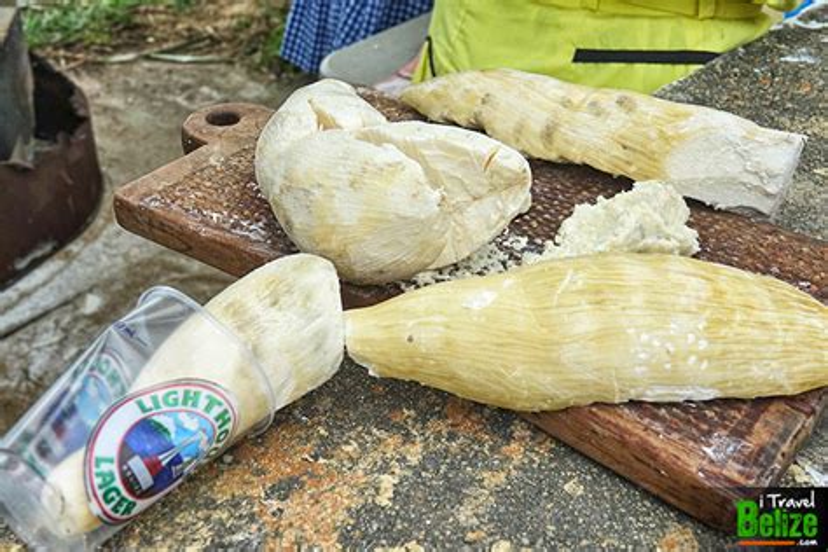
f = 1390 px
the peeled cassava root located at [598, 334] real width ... 6.8 cm
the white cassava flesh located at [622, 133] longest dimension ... 23.3 cm
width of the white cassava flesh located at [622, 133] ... 4.9 cm
